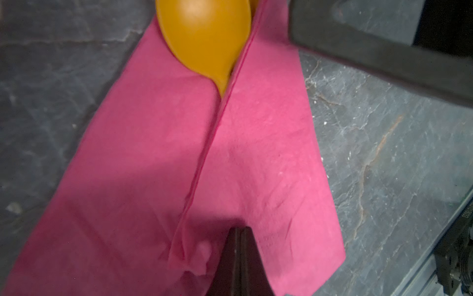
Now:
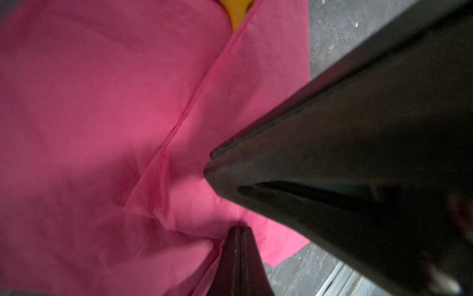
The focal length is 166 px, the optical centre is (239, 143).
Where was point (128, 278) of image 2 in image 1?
out of view
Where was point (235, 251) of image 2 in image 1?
on the gripper
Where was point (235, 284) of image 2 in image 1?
on the gripper
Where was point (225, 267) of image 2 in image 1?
on the gripper
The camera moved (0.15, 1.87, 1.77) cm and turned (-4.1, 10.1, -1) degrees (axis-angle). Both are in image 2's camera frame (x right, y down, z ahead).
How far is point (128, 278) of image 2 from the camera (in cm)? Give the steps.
In image 1: out of view, so can't triangulate
Estimated depth ≈ 6.8 cm
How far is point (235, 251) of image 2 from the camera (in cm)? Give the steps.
In image 1: it moves with the camera, so can't triangulate
Estimated depth ≈ 7.3 cm
